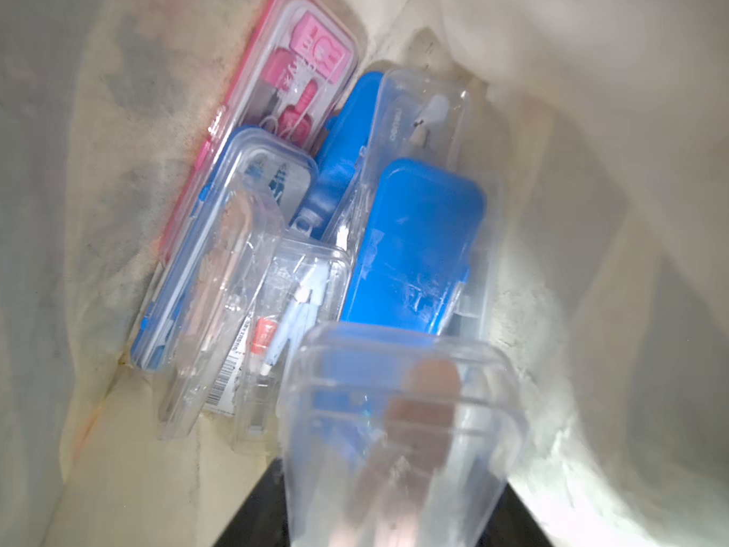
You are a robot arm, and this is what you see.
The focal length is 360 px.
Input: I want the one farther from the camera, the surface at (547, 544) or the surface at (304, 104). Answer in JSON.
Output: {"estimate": "surface at (304, 104)"}
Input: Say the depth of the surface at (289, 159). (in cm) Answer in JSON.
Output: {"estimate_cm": 20}
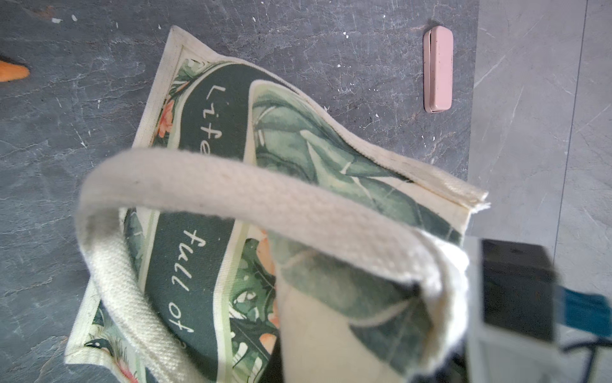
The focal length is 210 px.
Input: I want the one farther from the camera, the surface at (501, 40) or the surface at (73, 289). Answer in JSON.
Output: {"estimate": "surface at (501, 40)"}
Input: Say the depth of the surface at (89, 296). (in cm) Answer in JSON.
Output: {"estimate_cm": 24}
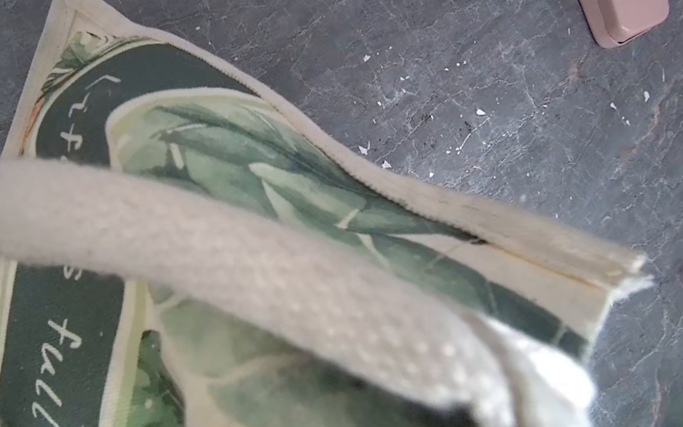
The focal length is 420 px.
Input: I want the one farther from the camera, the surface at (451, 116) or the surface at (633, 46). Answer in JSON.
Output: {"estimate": "surface at (633, 46)"}
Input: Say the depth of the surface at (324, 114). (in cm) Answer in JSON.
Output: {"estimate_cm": 36}
